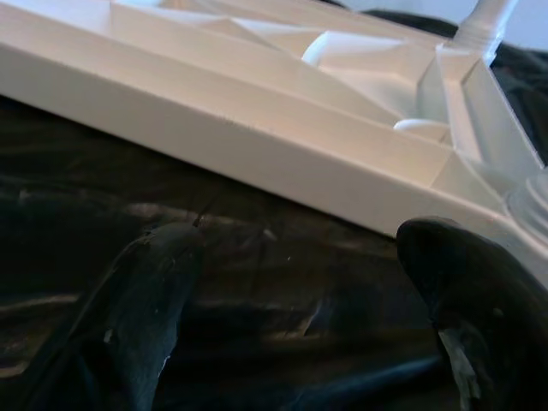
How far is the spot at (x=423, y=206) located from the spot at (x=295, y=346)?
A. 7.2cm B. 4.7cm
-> A
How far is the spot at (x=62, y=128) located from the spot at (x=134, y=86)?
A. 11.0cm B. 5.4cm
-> B
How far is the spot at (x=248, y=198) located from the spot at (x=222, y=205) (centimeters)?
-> 1.3cm.
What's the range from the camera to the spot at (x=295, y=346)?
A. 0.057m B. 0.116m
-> B
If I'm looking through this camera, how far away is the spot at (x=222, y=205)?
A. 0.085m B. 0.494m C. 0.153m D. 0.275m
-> C
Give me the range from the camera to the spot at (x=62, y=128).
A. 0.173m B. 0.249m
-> A
